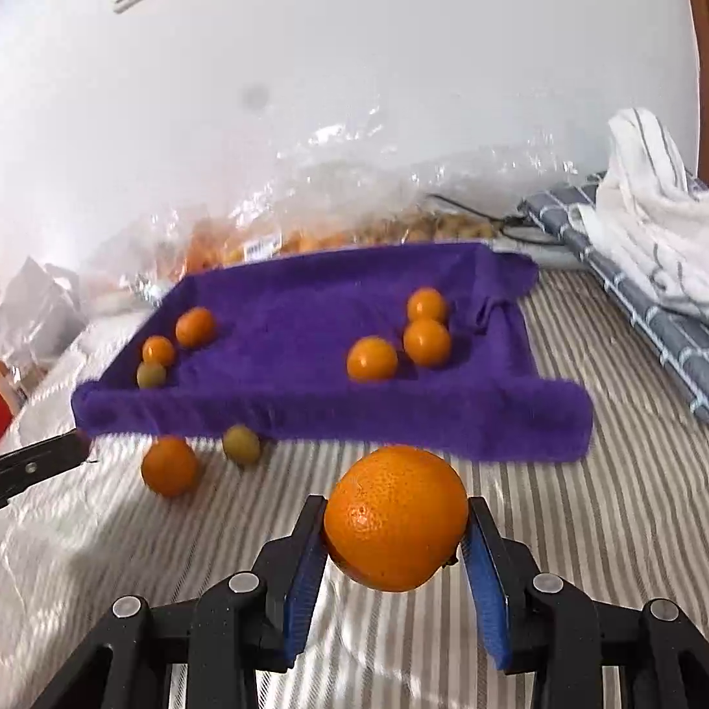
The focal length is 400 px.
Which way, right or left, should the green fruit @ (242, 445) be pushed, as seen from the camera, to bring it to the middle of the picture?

Right

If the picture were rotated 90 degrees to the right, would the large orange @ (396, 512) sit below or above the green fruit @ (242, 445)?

Below

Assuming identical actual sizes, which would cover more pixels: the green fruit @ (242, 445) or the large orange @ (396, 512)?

The large orange

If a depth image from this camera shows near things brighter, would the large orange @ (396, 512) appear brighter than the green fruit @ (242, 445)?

Yes

